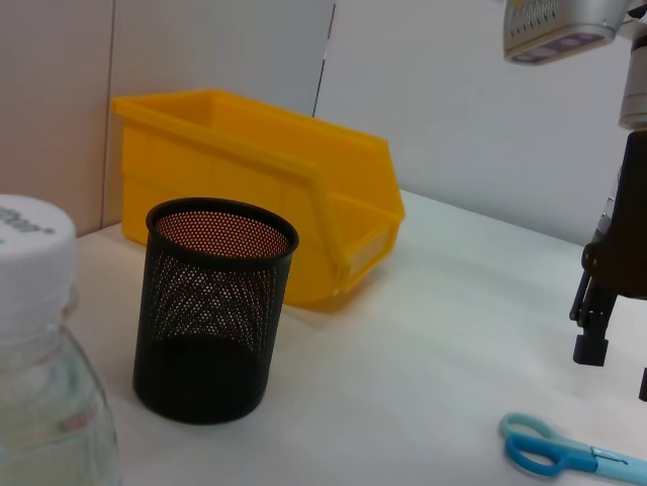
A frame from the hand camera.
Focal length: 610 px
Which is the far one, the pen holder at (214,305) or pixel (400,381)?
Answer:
pixel (400,381)
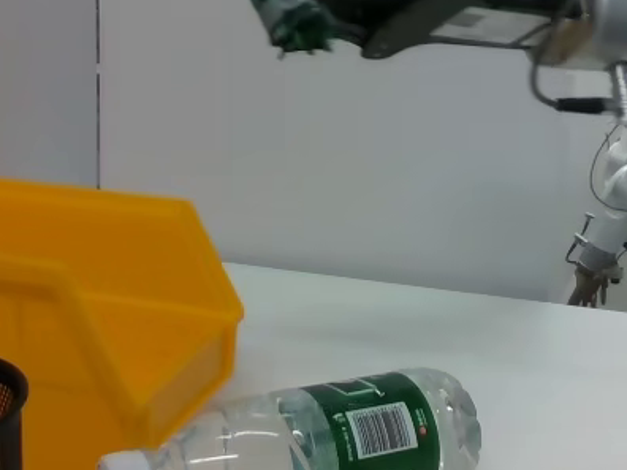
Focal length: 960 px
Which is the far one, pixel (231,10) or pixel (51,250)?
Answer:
pixel (231,10)
